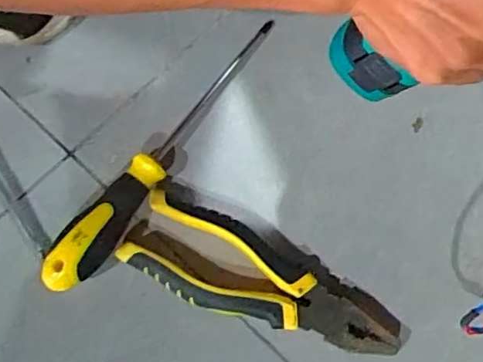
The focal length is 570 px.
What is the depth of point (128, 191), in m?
0.403
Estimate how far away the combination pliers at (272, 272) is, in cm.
38.2
